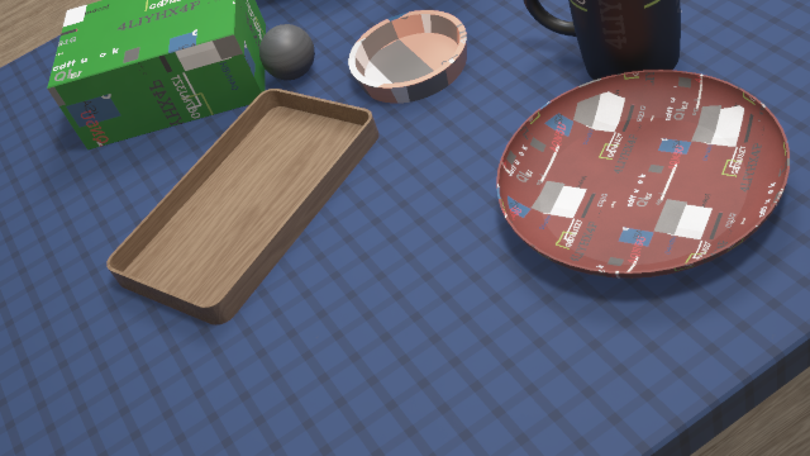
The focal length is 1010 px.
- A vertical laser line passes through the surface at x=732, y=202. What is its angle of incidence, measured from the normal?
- 0°
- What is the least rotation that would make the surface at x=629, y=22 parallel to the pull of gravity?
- 1°
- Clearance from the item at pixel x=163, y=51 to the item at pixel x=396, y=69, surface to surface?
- 73 mm
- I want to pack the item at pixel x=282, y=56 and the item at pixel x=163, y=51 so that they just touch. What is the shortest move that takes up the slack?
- 4 mm
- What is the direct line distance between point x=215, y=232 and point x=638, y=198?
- 282 mm
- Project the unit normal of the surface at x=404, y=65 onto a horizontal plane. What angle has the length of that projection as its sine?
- 0°
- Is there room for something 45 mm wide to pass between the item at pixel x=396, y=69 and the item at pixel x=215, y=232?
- no
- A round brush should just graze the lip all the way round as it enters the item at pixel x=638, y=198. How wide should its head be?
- 167 mm
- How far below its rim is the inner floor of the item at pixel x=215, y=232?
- 16 mm
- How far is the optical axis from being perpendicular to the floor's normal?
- 44°
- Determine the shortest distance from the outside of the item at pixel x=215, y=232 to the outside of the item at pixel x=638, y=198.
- 110 mm
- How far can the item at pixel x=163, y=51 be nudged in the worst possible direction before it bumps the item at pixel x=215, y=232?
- 14 mm
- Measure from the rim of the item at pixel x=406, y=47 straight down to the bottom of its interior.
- 16 mm
